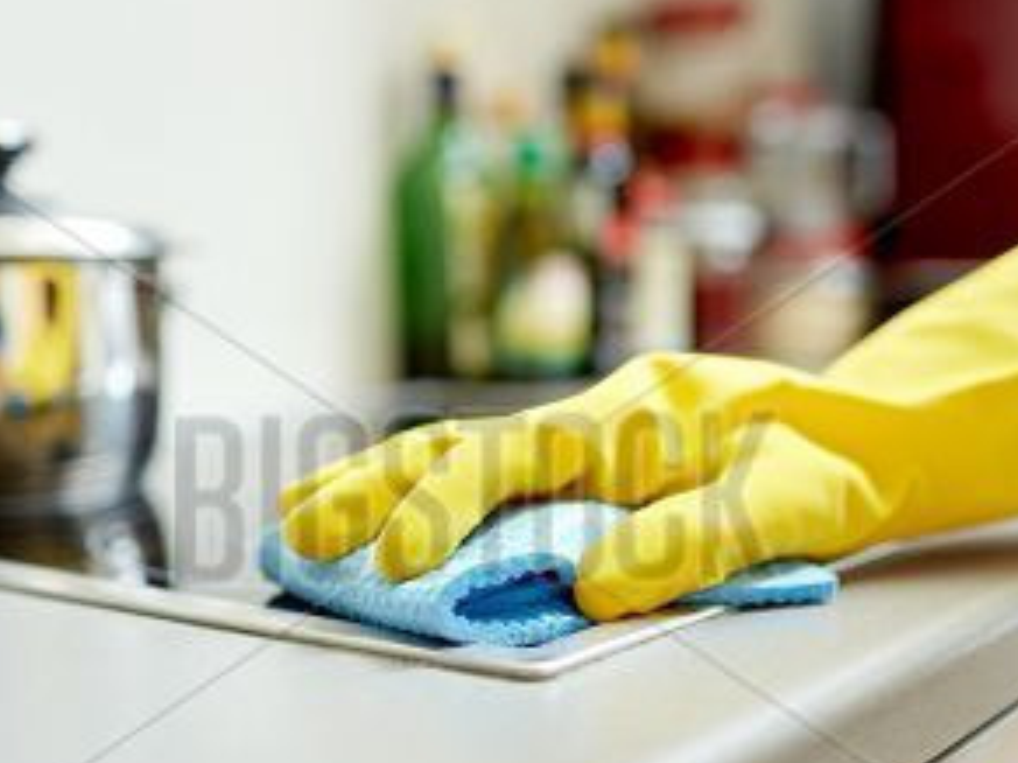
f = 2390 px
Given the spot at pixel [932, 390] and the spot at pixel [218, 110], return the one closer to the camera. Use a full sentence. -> Depth-wise, of the spot at pixel [932, 390] and the spot at pixel [218, 110], the nearer is the spot at pixel [932, 390].
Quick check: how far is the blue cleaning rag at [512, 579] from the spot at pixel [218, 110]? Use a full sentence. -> distance from the blue cleaning rag at [512, 579] to the spot at pixel [218, 110] is roughly 78.0 centimetres
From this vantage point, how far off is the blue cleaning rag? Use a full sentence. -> The z-distance from the camera to the blue cleaning rag is 74.3 centimetres.
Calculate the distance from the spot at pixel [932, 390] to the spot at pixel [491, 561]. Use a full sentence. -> distance from the spot at pixel [932, 390] to the spot at pixel [491, 561] is roughly 19.7 centimetres
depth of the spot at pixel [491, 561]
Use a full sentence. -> The distance between the lens and the spot at pixel [491, 561] is 73.7 centimetres.
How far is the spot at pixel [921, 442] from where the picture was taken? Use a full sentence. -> As far as I can tell, the spot at pixel [921, 442] is 83.6 centimetres from the camera.
